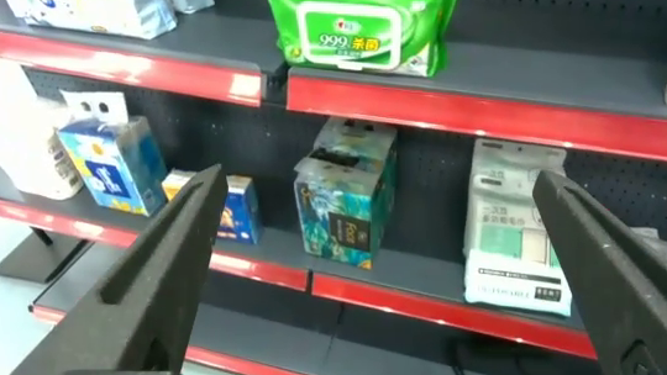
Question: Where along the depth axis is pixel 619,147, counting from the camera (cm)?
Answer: 40.8 cm.

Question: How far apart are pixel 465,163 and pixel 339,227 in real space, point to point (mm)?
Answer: 311 mm.

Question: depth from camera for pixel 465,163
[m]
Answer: 0.813 m.

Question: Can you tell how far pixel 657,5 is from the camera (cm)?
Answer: 55.6 cm.

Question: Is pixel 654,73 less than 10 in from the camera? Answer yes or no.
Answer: No.

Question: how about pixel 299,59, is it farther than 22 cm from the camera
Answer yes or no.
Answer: Yes.

